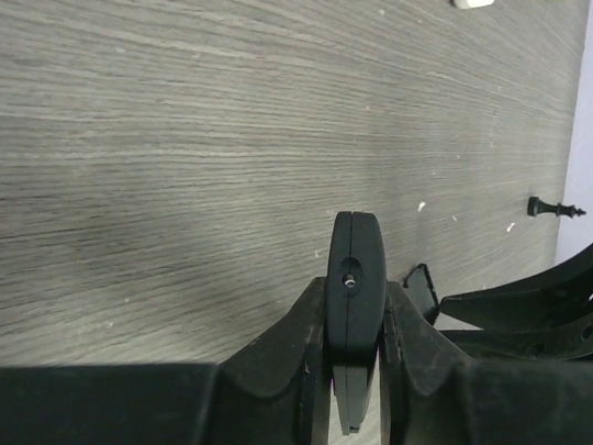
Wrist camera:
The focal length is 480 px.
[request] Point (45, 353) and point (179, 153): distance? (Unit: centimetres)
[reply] It comes to 7.6 centimetres.
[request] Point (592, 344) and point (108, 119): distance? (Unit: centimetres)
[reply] It comes to 22.3 centimetres.
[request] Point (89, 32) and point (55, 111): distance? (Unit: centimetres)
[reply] It comes to 2.6 centimetres.
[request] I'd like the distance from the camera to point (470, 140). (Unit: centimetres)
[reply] I'd say 38.0 centimetres.
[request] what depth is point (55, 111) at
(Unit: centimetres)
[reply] Roughly 14.4 centimetres from the viewpoint.
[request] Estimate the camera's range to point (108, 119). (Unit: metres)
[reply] 0.155 metres from the camera.
